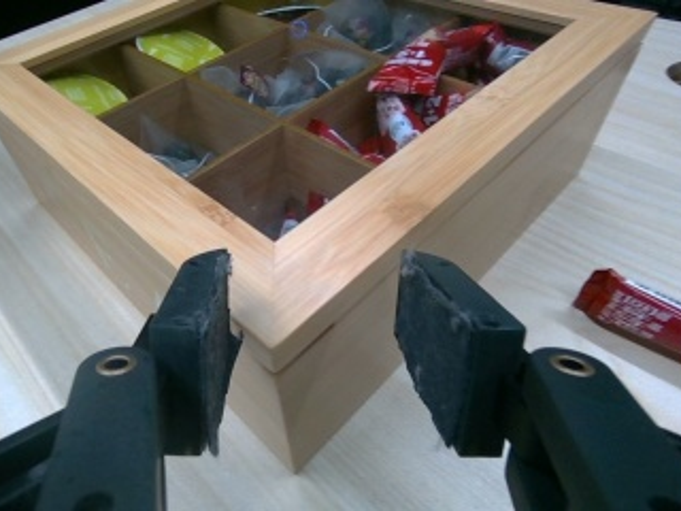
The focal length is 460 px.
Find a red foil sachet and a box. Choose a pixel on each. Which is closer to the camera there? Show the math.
Red foil sachet: at (630, 309), depth: about 18.0 cm
Box: at (454, 196), depth: about 13.6 cm
Comparison: 13.6 < 18.0
Answer: box
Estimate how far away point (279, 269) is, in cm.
11.8
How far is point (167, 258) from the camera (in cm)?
11.7
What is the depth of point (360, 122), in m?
0.221
